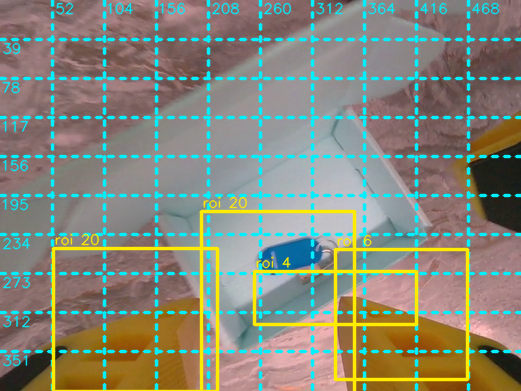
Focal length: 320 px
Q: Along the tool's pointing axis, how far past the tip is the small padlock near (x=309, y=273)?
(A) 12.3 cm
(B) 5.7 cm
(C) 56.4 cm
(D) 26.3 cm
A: A
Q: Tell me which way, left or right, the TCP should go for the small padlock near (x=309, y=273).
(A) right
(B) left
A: A
